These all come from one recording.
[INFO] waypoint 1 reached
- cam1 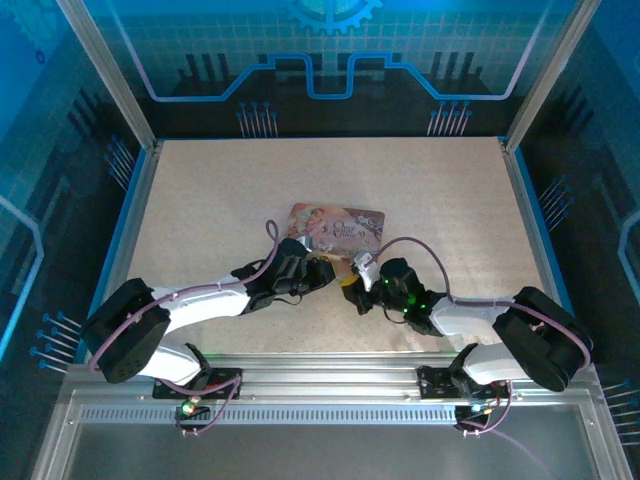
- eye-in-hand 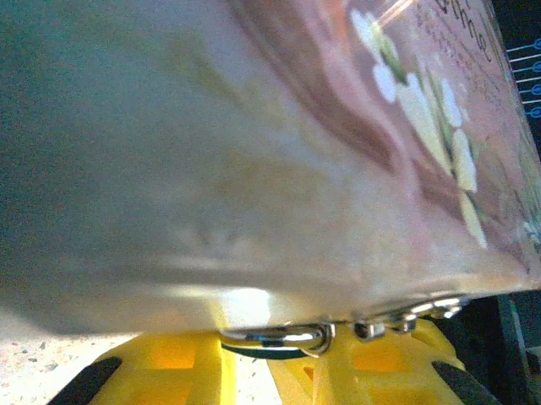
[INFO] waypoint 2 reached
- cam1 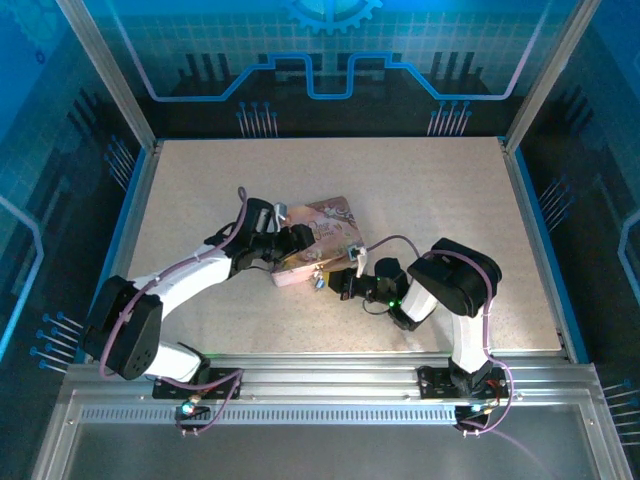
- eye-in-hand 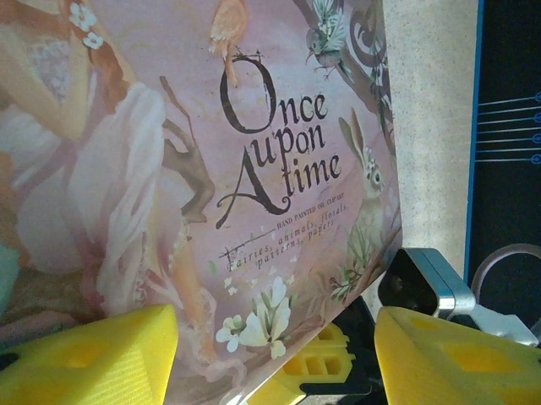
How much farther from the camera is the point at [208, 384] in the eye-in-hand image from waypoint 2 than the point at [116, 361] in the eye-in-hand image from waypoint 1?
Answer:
50 millimetres
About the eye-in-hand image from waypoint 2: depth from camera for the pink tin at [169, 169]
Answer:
around 99 millimetres
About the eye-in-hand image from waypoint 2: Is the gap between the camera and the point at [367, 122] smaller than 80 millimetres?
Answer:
no
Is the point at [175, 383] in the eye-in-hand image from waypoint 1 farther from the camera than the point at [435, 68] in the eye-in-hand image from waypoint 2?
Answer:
no
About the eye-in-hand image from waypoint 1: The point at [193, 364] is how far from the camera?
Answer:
around 64 millimetres
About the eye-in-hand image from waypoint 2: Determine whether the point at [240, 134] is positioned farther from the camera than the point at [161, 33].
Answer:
yes
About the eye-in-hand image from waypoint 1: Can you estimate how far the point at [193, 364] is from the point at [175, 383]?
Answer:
around 7 millimetres
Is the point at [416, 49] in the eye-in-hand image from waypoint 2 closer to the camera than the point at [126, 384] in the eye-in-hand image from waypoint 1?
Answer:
no
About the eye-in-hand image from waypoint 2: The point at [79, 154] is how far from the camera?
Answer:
around 81 millimetres
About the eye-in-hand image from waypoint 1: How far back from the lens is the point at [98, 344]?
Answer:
around 136 millimetres
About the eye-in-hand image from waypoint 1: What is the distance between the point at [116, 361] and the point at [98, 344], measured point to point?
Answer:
around 91 millimetres
